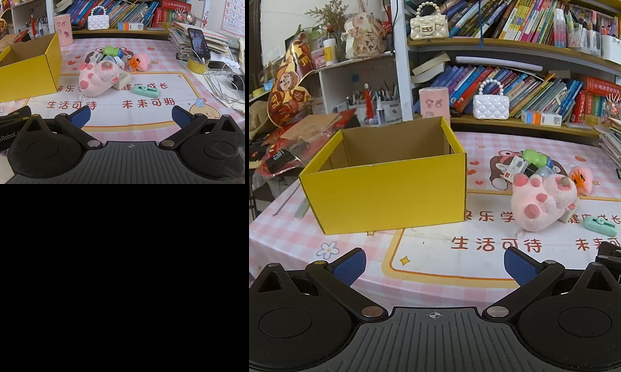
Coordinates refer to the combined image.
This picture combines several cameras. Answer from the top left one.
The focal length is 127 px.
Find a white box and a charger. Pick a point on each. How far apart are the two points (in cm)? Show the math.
White box: pixel (122, 82), depth ≈ 33.8 cm
Charger: pixel (236, 83), depth ≈ 33.5 cm
Gap in the image plane ≈ 40.2 cm
Depth gap = 33.8 - 33.5 = 0.3 cm
Distance = √(gap in the image plane² + depth gap²) = √(40.2² + 0.3²) = 40.2 cm
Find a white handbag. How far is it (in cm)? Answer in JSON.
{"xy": [98, 22], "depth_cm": 65.7}
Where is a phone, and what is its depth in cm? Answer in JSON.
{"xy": [199, 43], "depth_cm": 45.1}
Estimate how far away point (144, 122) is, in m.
0.26
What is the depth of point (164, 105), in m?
0.30
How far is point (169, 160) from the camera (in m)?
0.04
